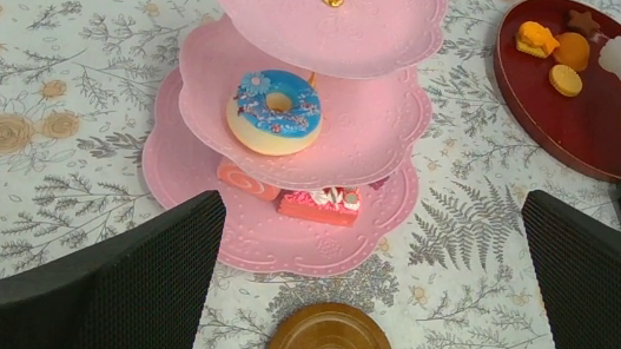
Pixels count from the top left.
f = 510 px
### In the camera image, which side of the gripper is the pink three-tier scalloped stand at (271, 242) on: left or right?
Left

### To land on the blue doughnut at (295, 122), should the pink three-tier scalloped stand at (271, 242) move up or down on screen?
Up

### To back off from the blue doughnut at (295, 122), should the gripper slide right or left?
Right

### If the gripper were moved 9.4 cm forward, would its fingertips pass beyond the pink three-tier scalloped stand at (271, 242)? True or false?
False

